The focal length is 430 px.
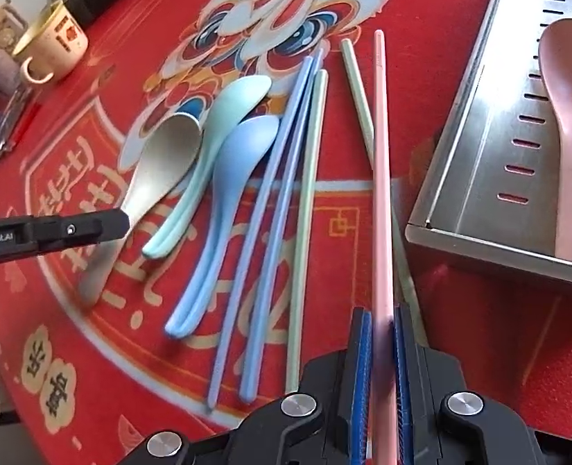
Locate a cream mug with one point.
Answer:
[47, 44]

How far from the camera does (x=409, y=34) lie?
9.94 inches

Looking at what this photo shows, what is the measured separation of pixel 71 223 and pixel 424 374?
0.219 metres

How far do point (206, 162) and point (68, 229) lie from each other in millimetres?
97

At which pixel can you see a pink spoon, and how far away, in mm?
(571, 105), 170 mm

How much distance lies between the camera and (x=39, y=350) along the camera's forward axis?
300mm

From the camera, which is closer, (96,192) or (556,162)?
(556,162)

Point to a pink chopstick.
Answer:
(383, 190)

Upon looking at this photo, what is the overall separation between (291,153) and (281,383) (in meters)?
0.126

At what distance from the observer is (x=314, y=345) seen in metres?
0.194

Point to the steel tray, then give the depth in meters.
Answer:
(457, 147), 0.160 meters

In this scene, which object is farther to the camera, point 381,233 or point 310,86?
point 310,86

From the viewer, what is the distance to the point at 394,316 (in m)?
0.119

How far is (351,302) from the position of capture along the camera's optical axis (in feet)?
0.637

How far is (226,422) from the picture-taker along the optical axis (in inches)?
7.81

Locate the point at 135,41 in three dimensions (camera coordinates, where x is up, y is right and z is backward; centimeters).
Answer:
(21.8, -18.8, -45.2)

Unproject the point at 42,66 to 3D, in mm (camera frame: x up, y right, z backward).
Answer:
(213, -342, -483)

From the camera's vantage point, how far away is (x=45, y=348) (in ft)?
0.973

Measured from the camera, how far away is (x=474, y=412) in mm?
68

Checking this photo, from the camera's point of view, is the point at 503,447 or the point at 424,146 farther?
the point at 424,146

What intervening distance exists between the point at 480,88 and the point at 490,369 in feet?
0.407
